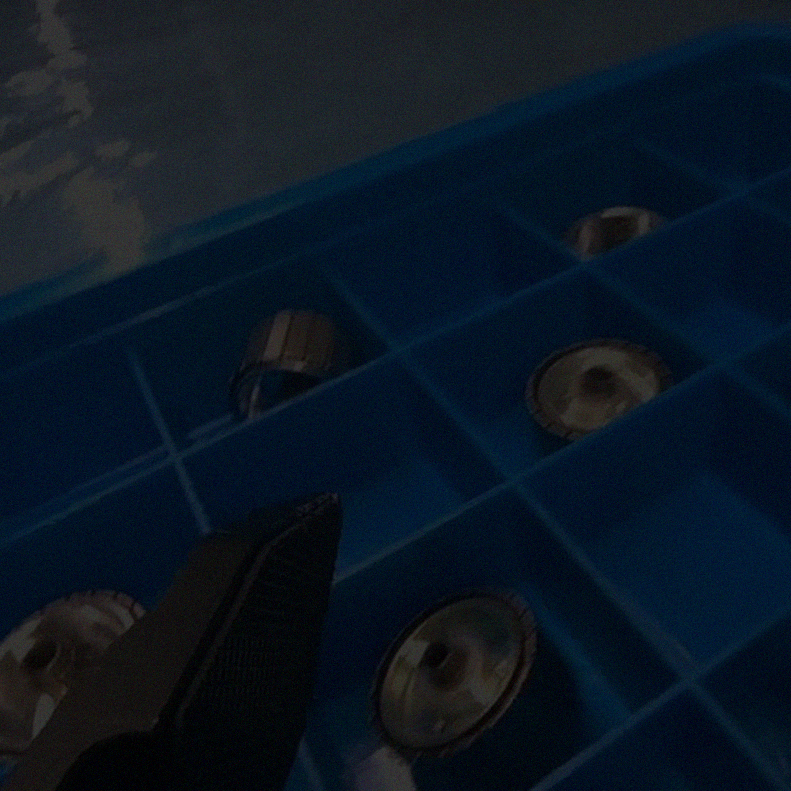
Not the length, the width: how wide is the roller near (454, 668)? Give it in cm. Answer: 3.4 cm
